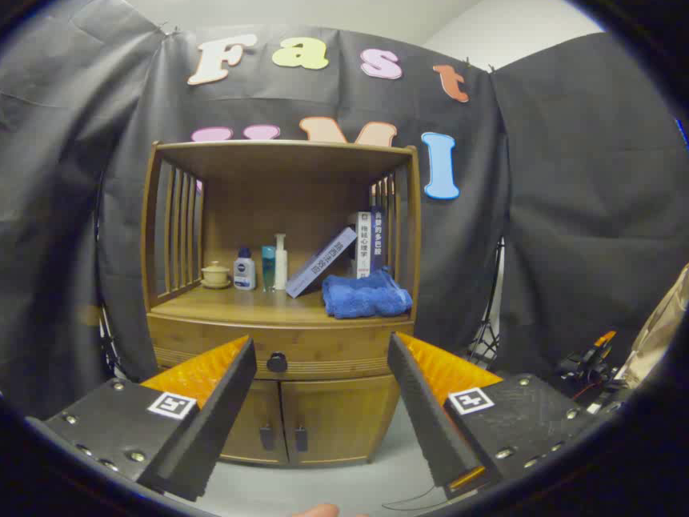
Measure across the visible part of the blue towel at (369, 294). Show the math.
Real size ≈ 16.1 cm
Endpoints: (324, 301), (403, 289)
Size in the image = √((403 - 324)² + (301 - 289)²) = 80 px
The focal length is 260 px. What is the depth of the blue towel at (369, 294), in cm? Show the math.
Depth = focal length × real size / size in the image = 260 × 16.1 / 80 = 52.3 cm
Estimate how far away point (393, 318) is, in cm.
48.4
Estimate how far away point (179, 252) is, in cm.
63.2
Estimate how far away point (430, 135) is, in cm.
94.8
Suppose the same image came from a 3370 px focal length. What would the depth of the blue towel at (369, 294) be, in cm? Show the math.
Depth = focal length × real size / size in the image = 3370 × 16.1 / 80 = 678.2 cm
